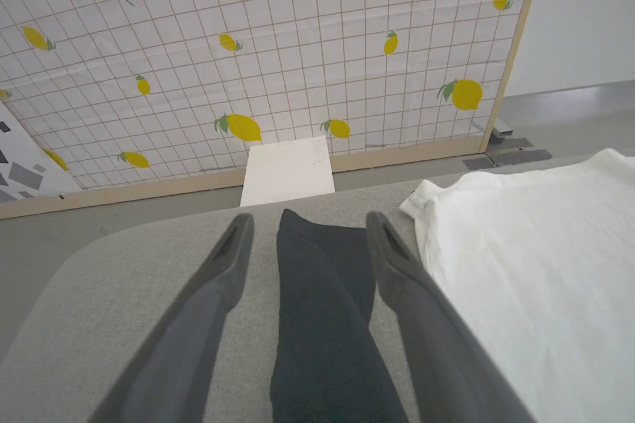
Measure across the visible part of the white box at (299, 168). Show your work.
True size ≈ 22.5 cm
Opposite edges: (244, 177), (330, 164)
Size in the image = √((330 − 244)² + (177 − 164)²) = 87 px
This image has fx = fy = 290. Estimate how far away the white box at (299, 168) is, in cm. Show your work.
Distance = focal length × true size ÷ size in the image = 290 × 22.5 ÷ 87 = 75.0 cm
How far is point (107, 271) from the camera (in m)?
0.313
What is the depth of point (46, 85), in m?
0.686
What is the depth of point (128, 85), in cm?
70.0
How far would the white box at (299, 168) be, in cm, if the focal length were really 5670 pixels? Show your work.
Distance = focal length × true size ÷ size in the image = 5670 × 22.5 ÷ 87 = 1466.4 cm
